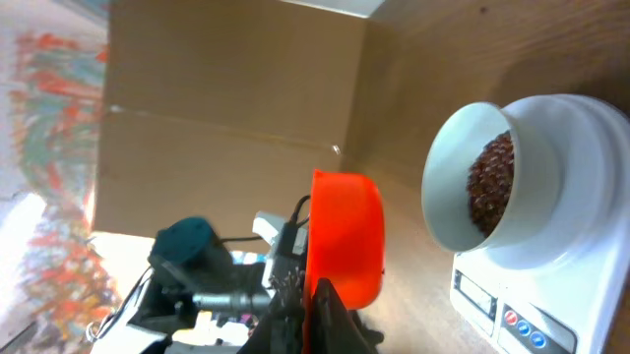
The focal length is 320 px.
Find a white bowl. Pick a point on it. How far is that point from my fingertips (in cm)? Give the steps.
Where the fingertips would meet: pixel (311, 293), depth ≈ 9.5 cm
White bowl: pixel (479, 121), depth ≈ 26.8 cm
Ahead = object depth - fingertip depth = 26.8 - 9.5 = 17.3 cm
Right of the fingertips ≈ 14.1 cm
Down from the fingertips ≈ -8.1 cm
Straight-line distance = sqrt(ahead^2 + right^2 + down^2) = sqrt(17.3^2 + 14.1^2 + (-8.1)^2) = 23.7 cm
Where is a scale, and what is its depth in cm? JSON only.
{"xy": [536, 289], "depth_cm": 24.1}
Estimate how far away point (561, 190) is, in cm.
21.3
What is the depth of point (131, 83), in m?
0.965
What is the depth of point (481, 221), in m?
0.274
